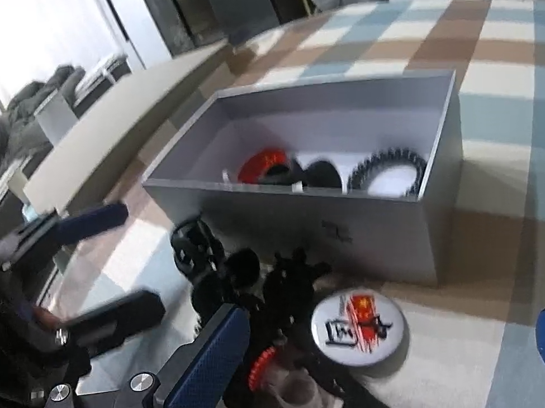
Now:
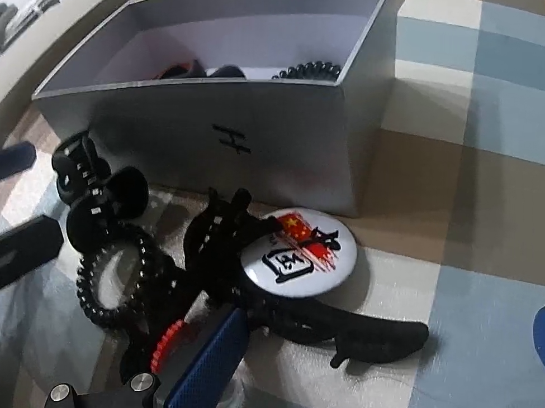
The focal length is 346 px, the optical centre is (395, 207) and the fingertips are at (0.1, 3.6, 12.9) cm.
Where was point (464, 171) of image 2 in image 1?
[525, 241]
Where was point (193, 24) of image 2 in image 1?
[280, 117]
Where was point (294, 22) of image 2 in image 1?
[374, 116]
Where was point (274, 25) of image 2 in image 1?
[356, 119]
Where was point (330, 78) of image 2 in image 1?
[411, 178]
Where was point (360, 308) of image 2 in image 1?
[441, 358]
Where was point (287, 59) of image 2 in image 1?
[370, 146]
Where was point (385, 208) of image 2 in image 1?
[462, 278]
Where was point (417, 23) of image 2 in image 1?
[478, 99]
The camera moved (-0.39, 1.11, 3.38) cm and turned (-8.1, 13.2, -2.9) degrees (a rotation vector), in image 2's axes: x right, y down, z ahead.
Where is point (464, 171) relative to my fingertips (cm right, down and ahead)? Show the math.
Same point in image 1: (525, 241)
Lens distortion: too large to triangulate
Estimated depth ≈ 15.3 cm
Right of the camera = (x − centre x) × depth ÷ focal length = (464 − 395) × 15.3 ÷ 346 = 3.1 cm
Down from the camera = (y − centre y) × depth ÷ focal length = (171 − 207) × 15.3 ÷ 346 = -1.6 cm
Offset = (right, down, depth) − fingertips = (3.1, -1.6, 15.3) − (0.1, 3.6, 12.9) = (3.0, -5.2, 2.4) cm
If I closed now, would that point be between the fingertips? no
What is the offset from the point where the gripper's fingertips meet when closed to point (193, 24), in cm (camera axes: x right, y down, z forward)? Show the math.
Same point in image 1: (280, 117)
Lens distortion: too large to triangulate
Estimated depth ≈ 16.5 cm
Right of the camera ≈ -12.6 cm
Down from the camera ≈ -11.4 cm
Offset = (right, down, depth) − fingertips = (-12.6, -11.4, 16.5) − (0.1, 3.6, 12.9) = (-12.7, -15.0, 3.6) cm
If I closed now, would that point be between the fingertips? no
